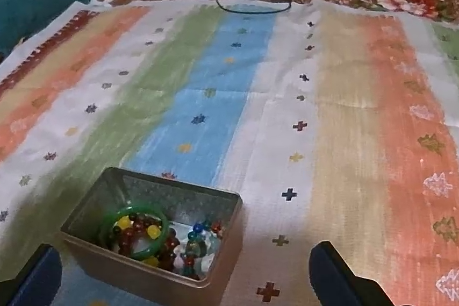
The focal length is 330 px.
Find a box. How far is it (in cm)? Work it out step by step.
Position in the image: (186, 204)
Edge pixels: (131, 292), (172, 180)
Apparent size = sqrt((172 - 131)^2 + (292 - 180)^2) = 119 px
True size: about 10.9 cm
Distance from the camera = focal length * true size / apparent size = 330 * 10.9 / 119 = 30.2 cm
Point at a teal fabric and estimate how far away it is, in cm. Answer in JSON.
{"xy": [16, 9], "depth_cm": 79.5}
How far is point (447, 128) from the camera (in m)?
0.369
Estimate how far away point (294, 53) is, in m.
0.552
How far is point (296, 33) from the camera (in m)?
0.610
